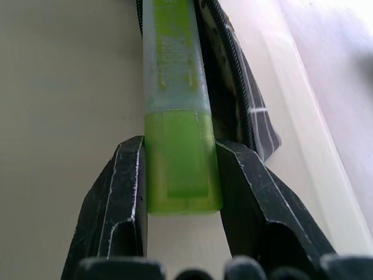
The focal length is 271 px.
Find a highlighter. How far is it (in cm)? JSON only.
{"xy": [178, 95], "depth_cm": 9.9}
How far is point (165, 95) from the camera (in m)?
0.10
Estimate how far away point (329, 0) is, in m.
0.41
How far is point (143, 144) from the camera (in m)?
0.09
